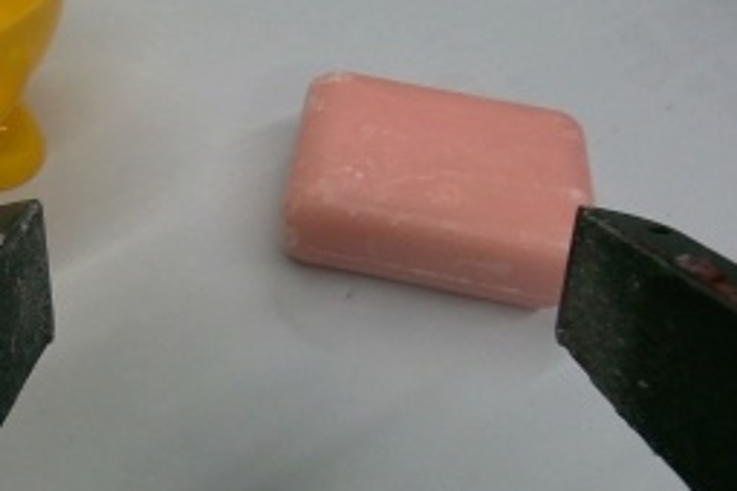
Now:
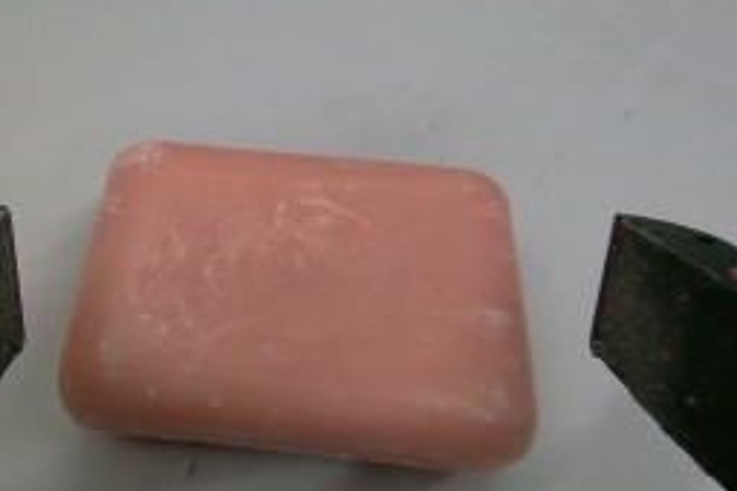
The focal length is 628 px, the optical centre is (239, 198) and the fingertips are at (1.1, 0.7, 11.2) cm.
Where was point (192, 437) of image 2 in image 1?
[363, 258]
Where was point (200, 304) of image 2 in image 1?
[383, 165]
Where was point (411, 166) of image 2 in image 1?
[520, 104]
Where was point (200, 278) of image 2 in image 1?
[382, 151]
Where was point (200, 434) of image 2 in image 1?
[373, 251]
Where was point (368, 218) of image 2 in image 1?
[492, 130]
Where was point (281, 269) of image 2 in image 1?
[436, 151]
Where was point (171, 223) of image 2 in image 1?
[360, 119]
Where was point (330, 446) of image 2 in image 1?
[461, 264]
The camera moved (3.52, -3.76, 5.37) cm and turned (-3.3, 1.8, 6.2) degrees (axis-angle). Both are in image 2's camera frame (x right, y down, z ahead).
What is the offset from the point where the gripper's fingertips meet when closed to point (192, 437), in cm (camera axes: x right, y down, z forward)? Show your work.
Same point in image 1: (363, 258)
Lens distortion: small
Without the rotation = (363, 258) rotated by (3.3, -1.8, -6.2) degrees = (346, 209)
Disparity in y = 209 - 437 = -228 px
Pixels from centre = 209 - 198 = 11 px
Depth = (focal length · move down - pixels from centre · move ahead) / disparity = (628 · (-3.76) - 11 · 5.37) / (-228) = (-2361.28 - 59.07) / (-228) = -2420.35 / (-228) = 10.6 cm
Right of the camera = (x - centre x) · depth / focal length = (192 - 239) · 10.6 / 628 = -0.8 cm
Down from the camera = (y - centre y) · depth / focal length = (437 - 198) · 10.6 / 628 = 4.0 cm
Offset = (right, down, depth) - fingertips = (-0.8, 4.0, 10.6) - (1.1, 0.7, 11.2) = (-1.9, 3.3, -0.6) cm
Between the fingers? no
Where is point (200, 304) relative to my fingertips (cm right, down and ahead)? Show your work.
Same point in image 1: (383, 165)
Lens distortion: small
Without the rotation = (383, 165) rotated by (3.3, -1.8, -6.2) degrees = (357, 115)
Disparity in y = 115 - 304 = -189 px
Pixels from centre = 115 - 198 = -83 px
Depth = (focal length · move down - pixels from centre · move ahead) / disparity = (628 · (-3.76) - (-83) · 5.37) / (-189) = (-2361.28 - (-445.71)) / (-189) = -1915.57 / (-189) = 10.1 cm
Right of the camera = (x - centre x) · depth / focal length = (200 - 239) · 10.1 / 628 = -0.6 cm
Down from the camera = (y - centre y) · depth / focal length = (304 - 198) · 10.1 / 628 = 1.7 cm
Offset = (right, down, depth) - fingertips = (-0.6, 1.7, 10.1) - (1.1, 0.7, 11.2) = (-1.7, 1.0, -1.1) cm
Between the fingers? yes
